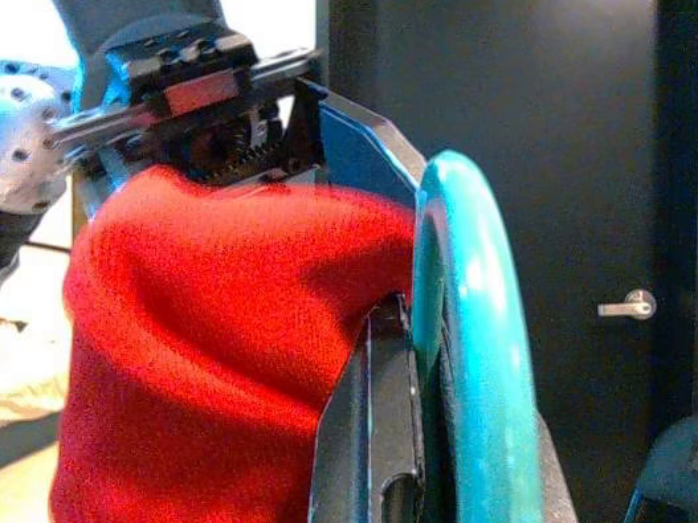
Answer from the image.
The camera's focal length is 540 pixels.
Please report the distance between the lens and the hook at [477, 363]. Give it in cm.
5.5 centimeters from the camera.
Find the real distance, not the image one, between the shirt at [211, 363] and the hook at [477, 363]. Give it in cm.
Just about 6.1 centimeters.
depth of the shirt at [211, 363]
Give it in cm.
10.2 centimeters from the camera.
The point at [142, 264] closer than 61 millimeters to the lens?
Nope.
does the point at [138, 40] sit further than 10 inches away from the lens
Nope.
